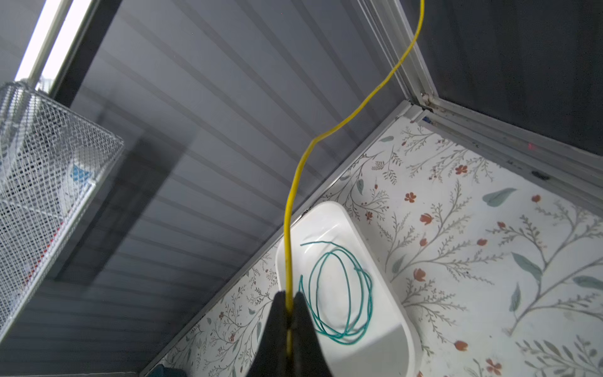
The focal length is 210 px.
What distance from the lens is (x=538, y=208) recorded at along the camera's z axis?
23.2 cm

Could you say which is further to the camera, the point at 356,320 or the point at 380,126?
the point at 380,126

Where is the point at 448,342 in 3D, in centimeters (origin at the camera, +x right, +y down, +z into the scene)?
(17.8, 16.6, 23.6)

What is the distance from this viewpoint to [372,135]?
456 millimetres

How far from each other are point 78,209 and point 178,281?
384 mm

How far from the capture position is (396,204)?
344 mm

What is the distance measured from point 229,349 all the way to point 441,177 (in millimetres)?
526

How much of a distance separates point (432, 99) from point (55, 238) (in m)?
0.626

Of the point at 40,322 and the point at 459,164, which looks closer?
the point at 459,164

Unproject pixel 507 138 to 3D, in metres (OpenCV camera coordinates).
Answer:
(0.316, -0.062, 0.306)

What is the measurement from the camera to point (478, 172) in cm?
28.4

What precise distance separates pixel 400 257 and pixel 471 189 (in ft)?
0.415

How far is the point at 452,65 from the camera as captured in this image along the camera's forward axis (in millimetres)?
322

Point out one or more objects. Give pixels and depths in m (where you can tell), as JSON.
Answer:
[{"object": "yellow cable", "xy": [287, 245]}, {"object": "white tray", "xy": [326, 215], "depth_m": 0.379}]

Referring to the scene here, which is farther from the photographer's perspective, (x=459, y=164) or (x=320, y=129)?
(x=320, y=129)

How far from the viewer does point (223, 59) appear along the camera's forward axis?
12.55 inches

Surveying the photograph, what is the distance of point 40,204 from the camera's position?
239 millimetres

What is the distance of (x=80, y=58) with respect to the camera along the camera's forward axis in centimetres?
27.3
